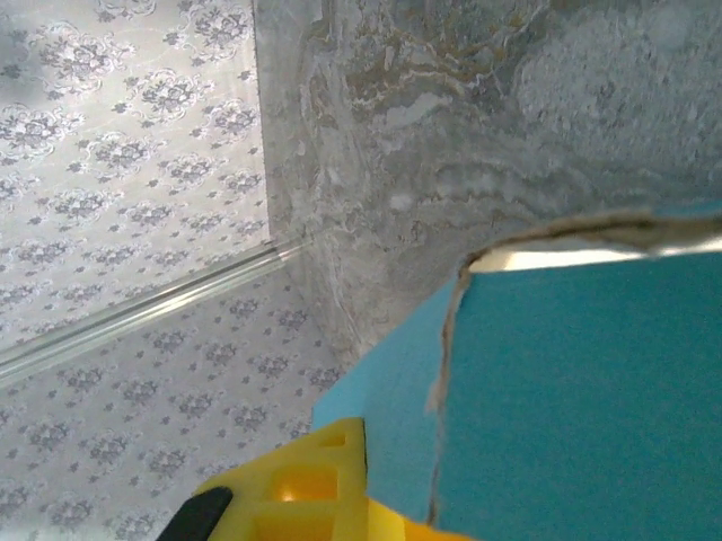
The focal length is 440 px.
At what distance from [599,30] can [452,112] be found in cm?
8.8

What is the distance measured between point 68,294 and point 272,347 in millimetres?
306

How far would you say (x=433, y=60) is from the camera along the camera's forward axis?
227 mm

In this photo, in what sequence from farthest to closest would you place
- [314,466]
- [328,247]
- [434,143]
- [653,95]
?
[328,247] → [434,143] → [653,95] → [314,466]

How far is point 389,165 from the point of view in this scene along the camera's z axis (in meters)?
0.312

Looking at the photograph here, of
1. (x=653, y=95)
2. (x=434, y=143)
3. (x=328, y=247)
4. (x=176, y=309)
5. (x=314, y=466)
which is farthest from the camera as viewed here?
(x=176, y=309)

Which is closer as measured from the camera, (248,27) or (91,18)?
(91,18)

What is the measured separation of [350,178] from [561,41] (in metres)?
0.233

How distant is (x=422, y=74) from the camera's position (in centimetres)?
24.0

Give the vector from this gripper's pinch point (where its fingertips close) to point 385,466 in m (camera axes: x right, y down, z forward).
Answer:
(0.002, -0.005, -0.026)

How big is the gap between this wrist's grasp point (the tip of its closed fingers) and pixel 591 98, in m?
0.147

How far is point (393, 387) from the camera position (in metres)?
0.081

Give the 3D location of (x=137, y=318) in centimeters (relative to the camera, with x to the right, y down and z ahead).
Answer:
(-36.5, 7.7, 70.9)

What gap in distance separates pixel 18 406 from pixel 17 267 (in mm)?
249

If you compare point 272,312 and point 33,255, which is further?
point 272,312

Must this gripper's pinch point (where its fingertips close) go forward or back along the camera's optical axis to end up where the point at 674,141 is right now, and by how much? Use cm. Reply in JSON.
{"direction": "forward", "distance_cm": 5.0}

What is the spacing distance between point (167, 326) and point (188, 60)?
1.475 ft

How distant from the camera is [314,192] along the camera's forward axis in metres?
0.474

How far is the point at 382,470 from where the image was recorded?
67mm

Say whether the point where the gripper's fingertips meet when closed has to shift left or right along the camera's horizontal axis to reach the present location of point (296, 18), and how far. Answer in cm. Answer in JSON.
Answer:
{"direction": "left", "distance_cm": 5.3}

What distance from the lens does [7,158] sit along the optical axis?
413 millimetres

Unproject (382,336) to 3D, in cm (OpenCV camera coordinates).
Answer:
(2.2, 7.0, 47.2)

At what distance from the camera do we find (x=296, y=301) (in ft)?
2.553

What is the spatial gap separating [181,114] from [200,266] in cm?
31.8

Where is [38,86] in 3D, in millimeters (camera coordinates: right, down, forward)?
(-278, -159, 375)

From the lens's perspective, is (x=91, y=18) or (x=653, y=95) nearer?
(x=653, y=95)

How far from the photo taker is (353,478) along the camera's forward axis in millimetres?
66
